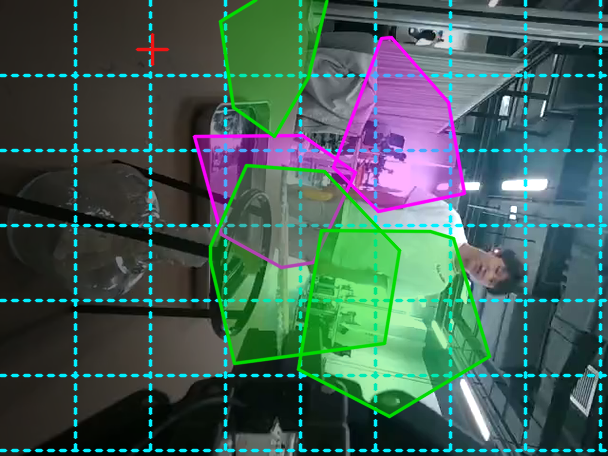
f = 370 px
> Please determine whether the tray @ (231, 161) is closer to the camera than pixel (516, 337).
yes
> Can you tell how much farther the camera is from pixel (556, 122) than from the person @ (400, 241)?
Along the optical axis, pixel (556, 122) lies beyond the person @ (400, 241) by 2.81 meters.
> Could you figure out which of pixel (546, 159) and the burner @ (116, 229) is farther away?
From the camera's viewpoint, the farther of pixel (546, 159) and the burner @ (116, 229) is pixel (546, 159).
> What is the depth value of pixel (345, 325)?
The depth of pixel (345, 325) is 6.66 meters.
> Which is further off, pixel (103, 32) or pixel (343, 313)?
Between pixel (103, 32) and pixel (343, 313), the object deeper in the scene is pixel (343, 313).
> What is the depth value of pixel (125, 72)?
The distance from the camera to pixel (125, 72) is 0.26 meters.
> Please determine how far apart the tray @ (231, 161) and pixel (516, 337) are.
distance from the tray @ (231, 161) to pixel (516, 337) is roughly 5.18 meters
